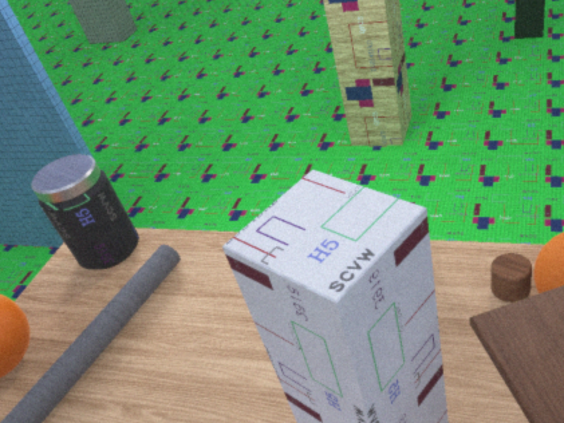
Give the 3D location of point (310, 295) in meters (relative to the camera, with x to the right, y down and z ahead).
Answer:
(0.012, 0.037, 0.256)

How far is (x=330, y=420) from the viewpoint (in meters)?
0.341

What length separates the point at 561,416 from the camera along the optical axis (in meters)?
0.251

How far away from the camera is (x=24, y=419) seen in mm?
476

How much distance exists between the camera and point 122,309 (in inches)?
21.64

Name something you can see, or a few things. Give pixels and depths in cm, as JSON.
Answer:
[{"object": "box", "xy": [350, 325], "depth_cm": 25.7}]

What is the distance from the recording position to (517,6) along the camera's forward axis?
2379 millimetres

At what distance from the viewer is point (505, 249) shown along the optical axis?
1.696ft

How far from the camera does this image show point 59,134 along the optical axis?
5.537 ft

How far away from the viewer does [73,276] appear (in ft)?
2.103

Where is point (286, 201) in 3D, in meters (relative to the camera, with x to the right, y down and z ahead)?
(0.002, -0.005, 0.306)
